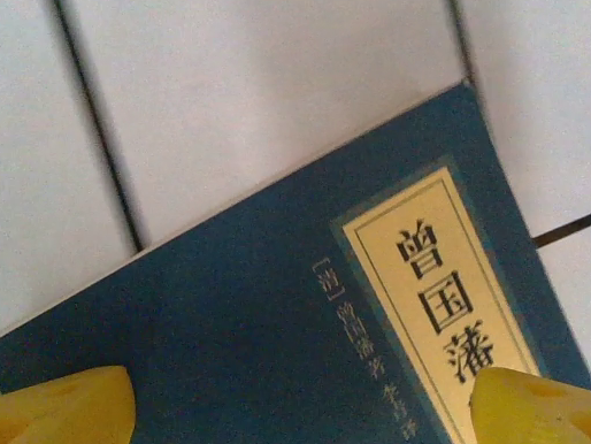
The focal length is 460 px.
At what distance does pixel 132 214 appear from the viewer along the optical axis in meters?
0.103

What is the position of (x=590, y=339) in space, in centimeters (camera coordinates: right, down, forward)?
(9.7, 3.9, 14.8)

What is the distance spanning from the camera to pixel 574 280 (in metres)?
0.145

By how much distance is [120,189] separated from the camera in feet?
0.333

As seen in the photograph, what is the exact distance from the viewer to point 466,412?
4.92 inches

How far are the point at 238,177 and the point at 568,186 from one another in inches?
4.16

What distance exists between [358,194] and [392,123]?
21 millimetres

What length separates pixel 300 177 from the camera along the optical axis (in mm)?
111

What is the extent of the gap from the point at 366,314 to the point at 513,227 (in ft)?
0.168

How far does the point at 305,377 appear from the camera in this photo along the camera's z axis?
112mm

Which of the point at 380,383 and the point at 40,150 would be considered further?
the point at 380,383

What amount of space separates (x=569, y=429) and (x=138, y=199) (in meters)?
0.092

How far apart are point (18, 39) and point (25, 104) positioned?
13mm

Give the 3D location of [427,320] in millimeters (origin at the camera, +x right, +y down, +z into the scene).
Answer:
(35, 26, 121)

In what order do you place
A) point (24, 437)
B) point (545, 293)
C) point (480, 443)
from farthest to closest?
point (545, 293), point (480, 443), point (24, 437)

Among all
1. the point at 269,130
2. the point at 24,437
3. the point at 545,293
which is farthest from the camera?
the point at 545,293

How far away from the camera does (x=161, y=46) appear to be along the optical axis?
104mm

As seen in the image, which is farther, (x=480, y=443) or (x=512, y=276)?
(x=512, y=276)

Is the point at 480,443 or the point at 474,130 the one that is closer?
the point at 480,443

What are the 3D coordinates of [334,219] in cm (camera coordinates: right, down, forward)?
(1.0, -0.1, 11.3)

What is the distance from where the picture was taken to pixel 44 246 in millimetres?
97

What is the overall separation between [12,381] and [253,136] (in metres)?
0.075

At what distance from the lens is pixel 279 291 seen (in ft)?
0.359
